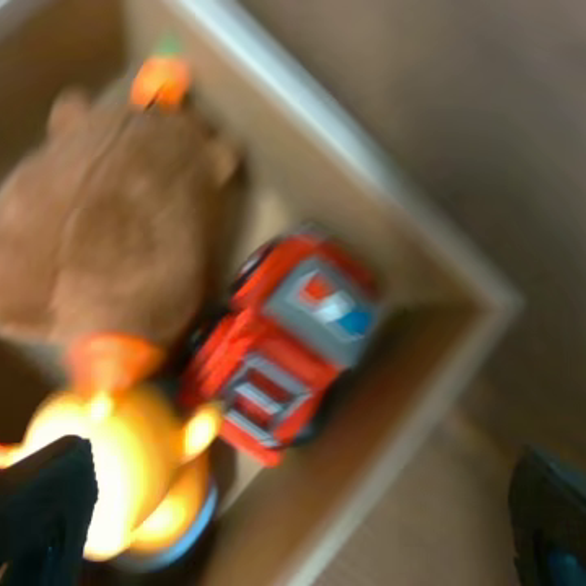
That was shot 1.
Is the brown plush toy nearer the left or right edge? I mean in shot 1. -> Left.
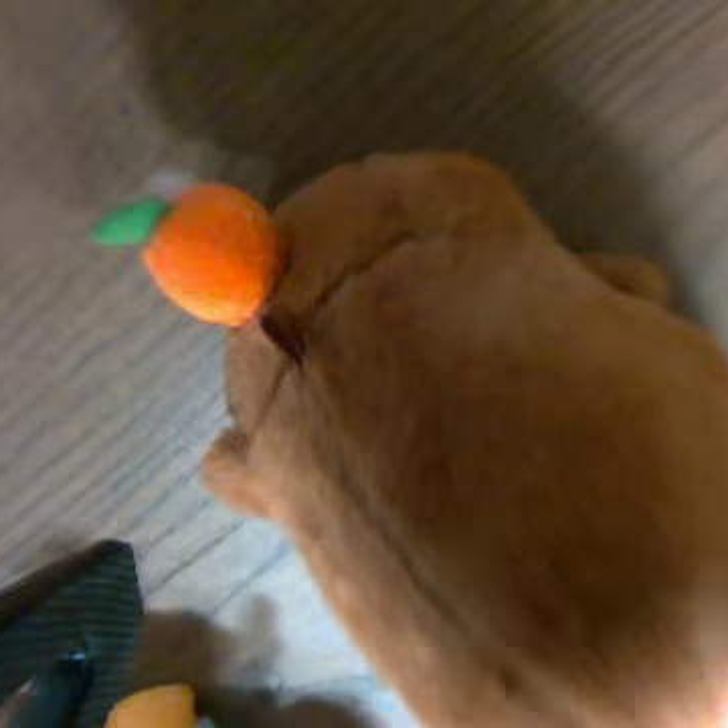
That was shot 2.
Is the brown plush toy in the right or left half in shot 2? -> Right.
